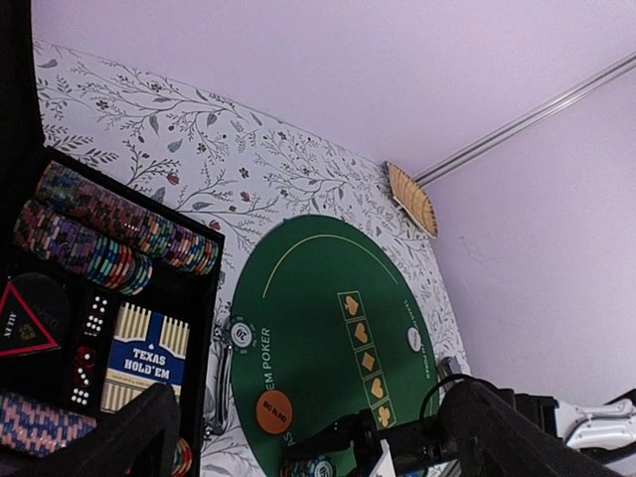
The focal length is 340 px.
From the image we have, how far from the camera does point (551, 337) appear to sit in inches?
27.09

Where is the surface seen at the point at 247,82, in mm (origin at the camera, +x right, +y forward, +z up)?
(-104, 480, 233)

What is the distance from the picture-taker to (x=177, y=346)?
0.855 feet

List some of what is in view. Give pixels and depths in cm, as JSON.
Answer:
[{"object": "single chip", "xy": [240, 333], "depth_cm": 34.3}]

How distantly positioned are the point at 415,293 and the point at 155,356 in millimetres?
571

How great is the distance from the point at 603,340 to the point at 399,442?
0.702 m

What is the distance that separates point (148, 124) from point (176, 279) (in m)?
0.200

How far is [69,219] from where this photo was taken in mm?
219

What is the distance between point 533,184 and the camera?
2.492 feet

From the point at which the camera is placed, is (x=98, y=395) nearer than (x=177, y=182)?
Yes

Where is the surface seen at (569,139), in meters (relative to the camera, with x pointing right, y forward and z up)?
(0.668, 0.693, 0.248)

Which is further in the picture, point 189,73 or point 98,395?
point 189,73

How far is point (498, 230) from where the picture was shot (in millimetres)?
818

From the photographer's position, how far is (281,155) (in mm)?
542

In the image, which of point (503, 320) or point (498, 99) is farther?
point (503, 320)

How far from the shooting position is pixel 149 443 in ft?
0.250

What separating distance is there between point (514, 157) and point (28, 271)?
100.1 centimetres

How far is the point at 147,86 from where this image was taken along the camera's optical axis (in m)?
0.381
